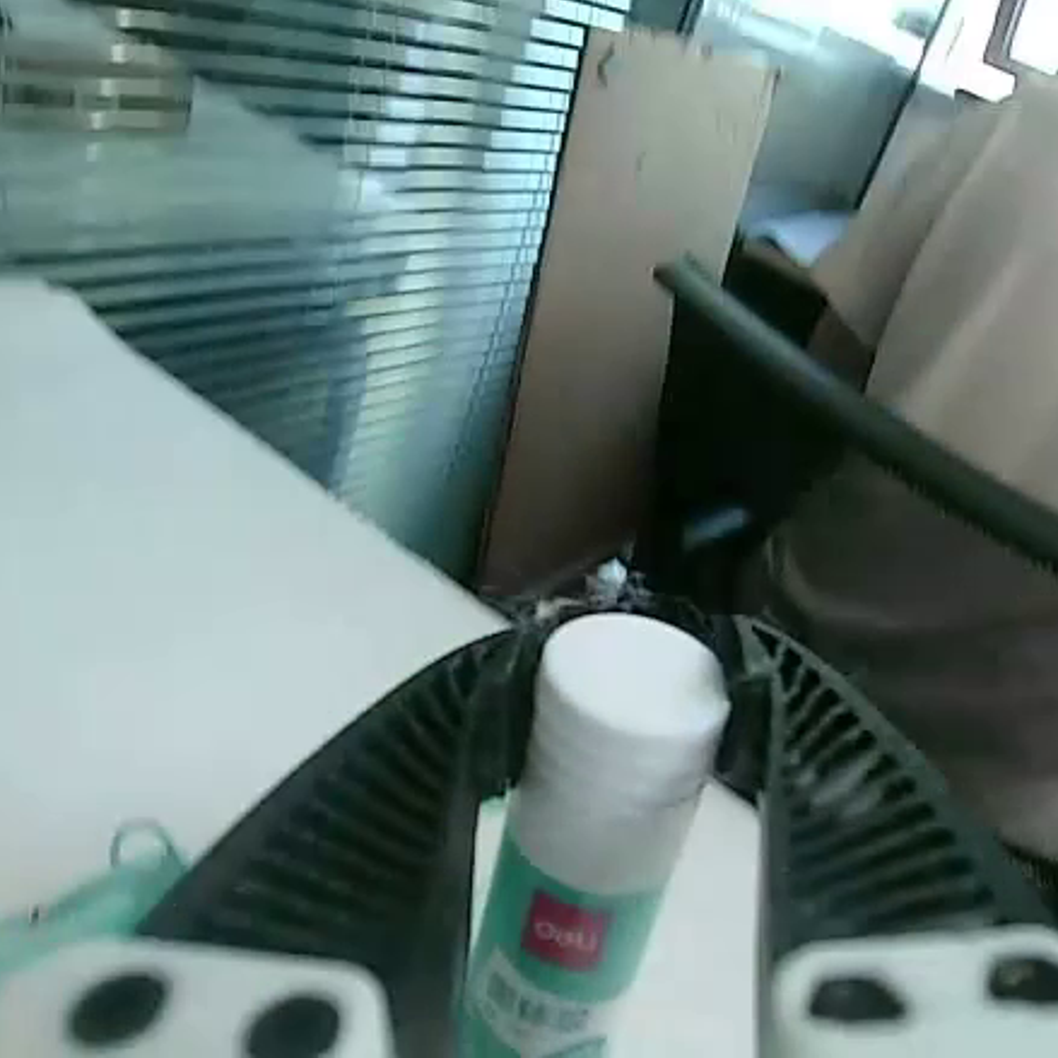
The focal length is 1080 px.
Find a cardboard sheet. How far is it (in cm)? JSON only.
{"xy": [625, 312], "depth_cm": 139.8}
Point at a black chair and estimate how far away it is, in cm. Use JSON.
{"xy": [950, 507], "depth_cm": 58.4}
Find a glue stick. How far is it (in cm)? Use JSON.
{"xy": [601, 844], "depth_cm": 12.7}
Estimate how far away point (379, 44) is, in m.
0.973
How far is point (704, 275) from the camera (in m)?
0.697
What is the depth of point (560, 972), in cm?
13.6
